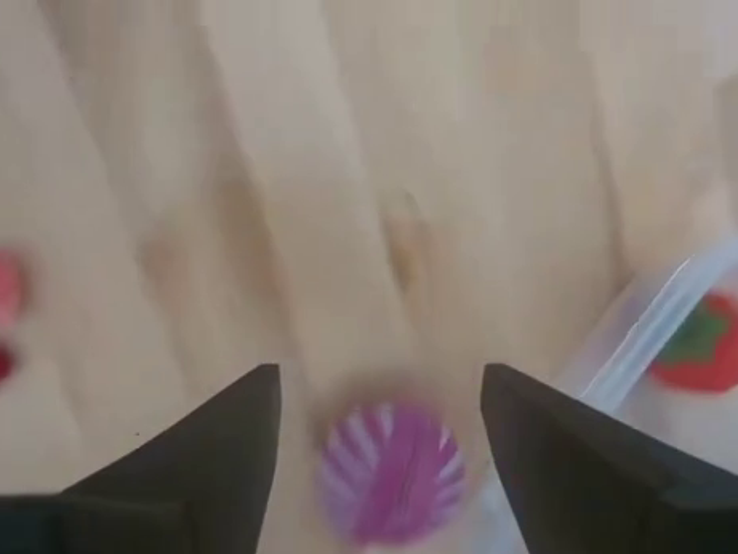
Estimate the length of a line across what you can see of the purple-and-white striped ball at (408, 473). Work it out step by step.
Real span ≈ 5.3 cm
Endpoints: (320, 473), (465, 473)
Span in pixels = 465 − 320 = 145 px
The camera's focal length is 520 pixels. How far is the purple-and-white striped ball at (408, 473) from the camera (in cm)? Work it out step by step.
Depth = focal length × real span / span in pixels = 520 × 5.3 / 145 = 19.0 cm
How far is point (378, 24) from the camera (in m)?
0.19
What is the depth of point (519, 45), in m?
0.19
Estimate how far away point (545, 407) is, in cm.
8.3
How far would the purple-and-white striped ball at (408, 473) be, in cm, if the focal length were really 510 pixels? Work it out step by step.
Depth = focal length × real span / span in pixels = 510 × 5.3 / 145 = 18.6 cm
